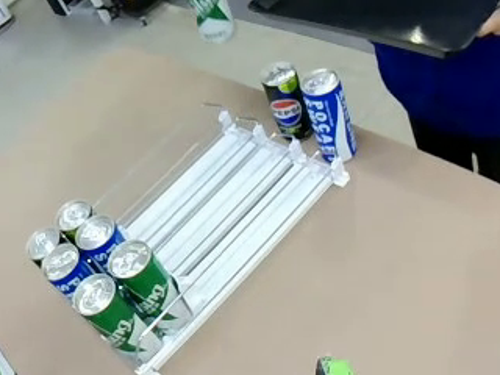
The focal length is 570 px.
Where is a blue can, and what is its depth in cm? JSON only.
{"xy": [66, 267], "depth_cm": 64.8}
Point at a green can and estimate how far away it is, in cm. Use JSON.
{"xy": [135, 266], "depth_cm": 60.7}
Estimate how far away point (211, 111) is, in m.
0.964
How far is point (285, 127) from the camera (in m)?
0.816
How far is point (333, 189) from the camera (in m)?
0.750
